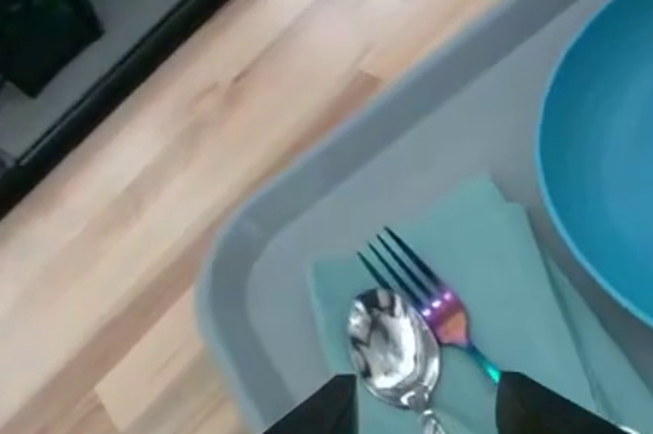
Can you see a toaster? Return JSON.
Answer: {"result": false}
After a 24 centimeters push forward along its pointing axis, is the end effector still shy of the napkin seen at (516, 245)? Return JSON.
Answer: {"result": false}
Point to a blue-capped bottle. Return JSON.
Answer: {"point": null}
